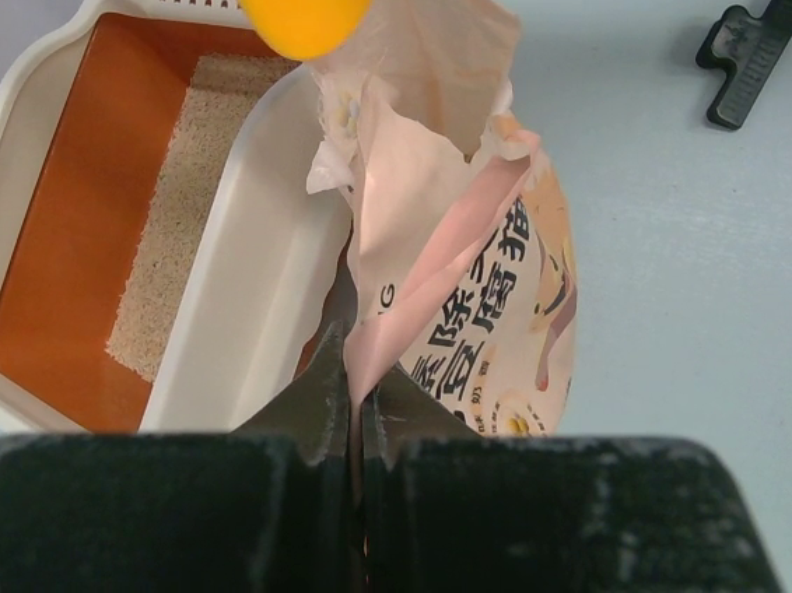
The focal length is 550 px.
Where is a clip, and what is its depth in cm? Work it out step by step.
Location: (750, 48)
Edges: (713, 24), (778, 61)
Size in pixels = √((778 − 713)² + (61 − 24)²) = 75 px
Physical size ≈ 4.5 cm
Depth = focal length × physical size / size in pixels = 550 × 4.5 / 75 = 33.0 cm
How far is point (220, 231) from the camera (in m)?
0.292
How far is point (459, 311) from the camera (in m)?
0.194
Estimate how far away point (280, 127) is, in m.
0.308
